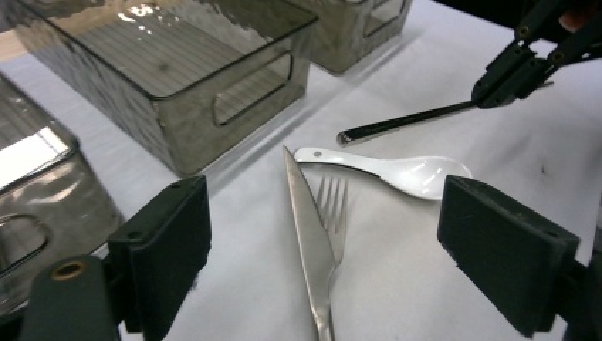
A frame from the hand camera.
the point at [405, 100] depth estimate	31.6 centimeters.
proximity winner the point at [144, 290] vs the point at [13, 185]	The point at [144, 290].
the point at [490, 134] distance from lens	29.6 centimeters.
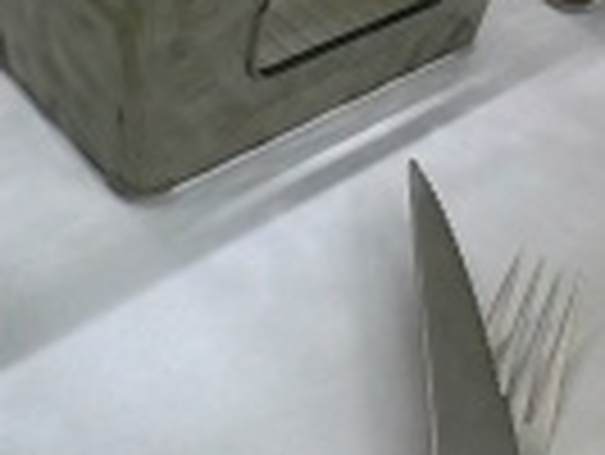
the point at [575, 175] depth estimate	31.0 centimeters.
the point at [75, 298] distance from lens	24.5 centimeters.
